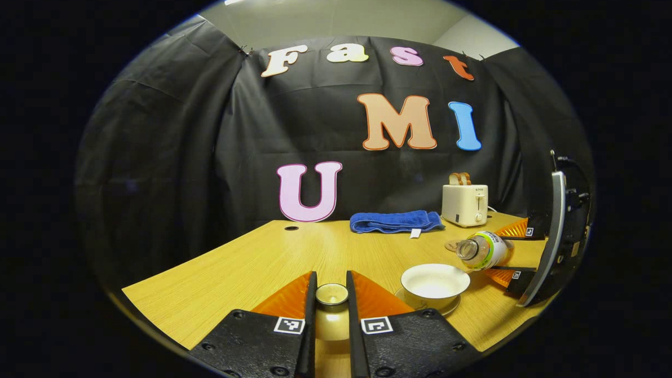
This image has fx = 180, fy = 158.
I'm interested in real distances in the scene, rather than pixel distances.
The Euclidean distance from the spot at (348, 106) to the spot at (305, 188) measures 49 centimetres.
The z-distance from the camera to the spot at (417, 84) is 72 centimetres.
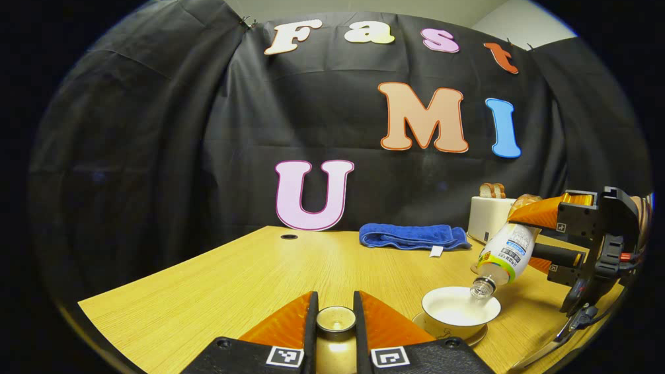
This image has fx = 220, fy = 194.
The Euclidean distance from the spot at (453, 155) to the spot at (385, 62) measures 54 centimetres.
The z-distance from the camera to the spot at (385, 62) is 76 centimetres.
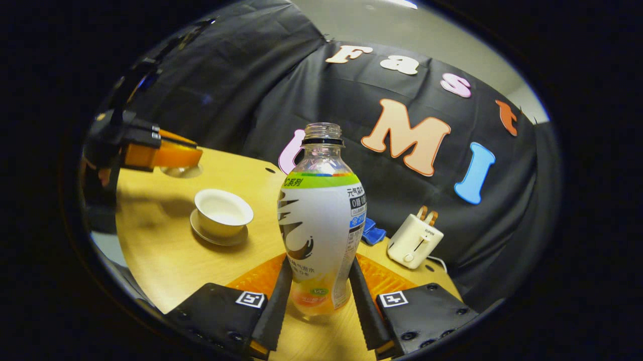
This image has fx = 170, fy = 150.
The Euclidean distance from the spot at (268, 297) to the spot at (456, 201) measures 71 centimetres.
The z-distance from the camera to the spot at (275, 115) is 83 centimetres.
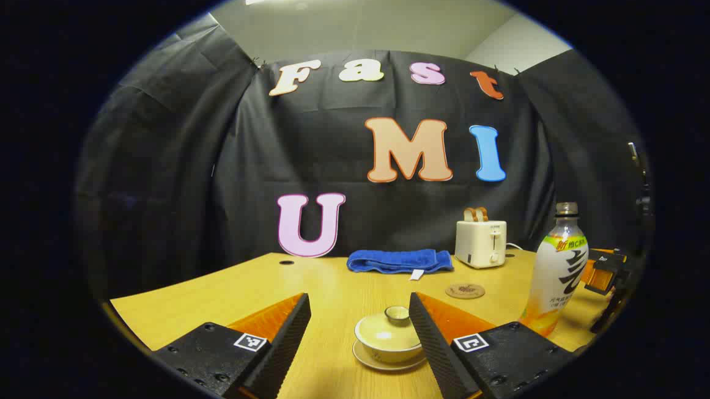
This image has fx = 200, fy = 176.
The Euclidean distance from the spot at (398, 196) to the spot at (311, 131) measures 51 centimetres.
The z-distance from the camera to the spot at (311, 131) is 84 centimetres.
